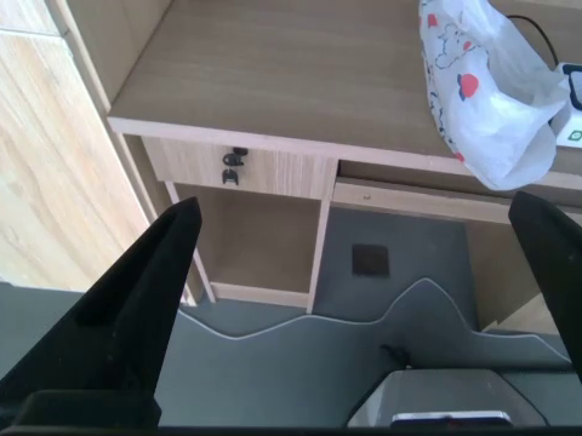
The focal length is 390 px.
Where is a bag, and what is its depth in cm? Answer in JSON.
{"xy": [498, 95], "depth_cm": 40.8}
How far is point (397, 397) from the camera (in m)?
0.836
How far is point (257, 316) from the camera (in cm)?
106.7
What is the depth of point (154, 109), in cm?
51.8
